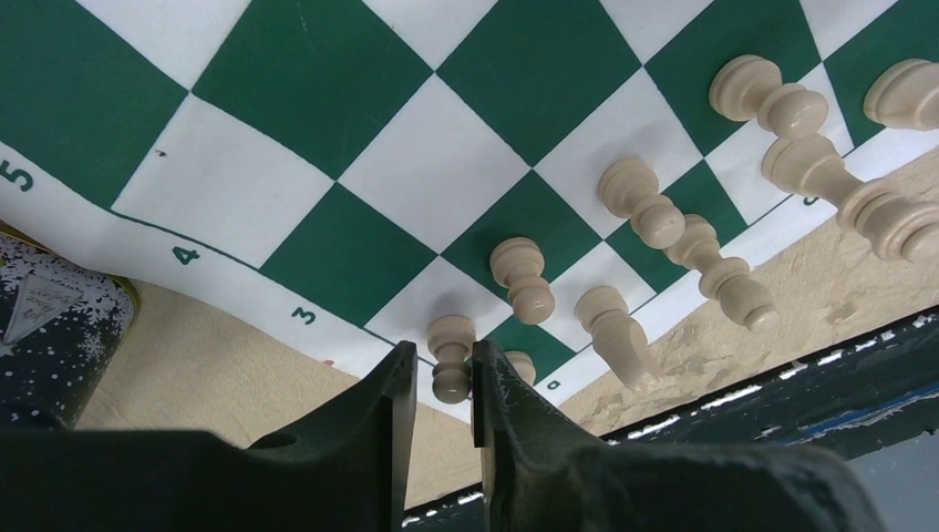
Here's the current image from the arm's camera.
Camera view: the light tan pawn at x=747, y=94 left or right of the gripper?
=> right
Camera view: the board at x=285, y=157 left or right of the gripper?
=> left
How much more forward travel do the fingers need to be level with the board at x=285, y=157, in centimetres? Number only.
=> 1.6
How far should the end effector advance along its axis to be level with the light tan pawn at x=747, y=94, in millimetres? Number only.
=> 30
